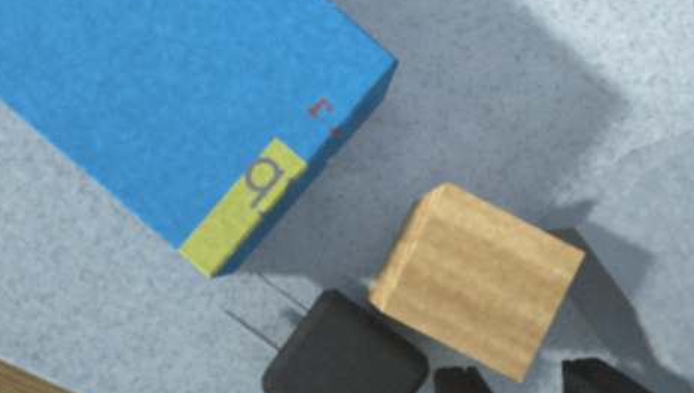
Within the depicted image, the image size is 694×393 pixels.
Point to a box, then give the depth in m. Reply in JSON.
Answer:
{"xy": [124, 37], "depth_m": 0.140}

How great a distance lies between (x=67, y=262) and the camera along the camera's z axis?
171mm

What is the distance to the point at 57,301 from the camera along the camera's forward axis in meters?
0.170

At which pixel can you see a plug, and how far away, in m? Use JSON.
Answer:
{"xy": [340, 371], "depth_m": 0.151}

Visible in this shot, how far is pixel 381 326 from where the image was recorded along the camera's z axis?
0.509ft

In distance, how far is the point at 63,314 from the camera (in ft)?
0.556

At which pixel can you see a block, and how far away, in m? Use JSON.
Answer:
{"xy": [474, 279], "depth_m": 0.127}

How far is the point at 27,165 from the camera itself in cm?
17.3
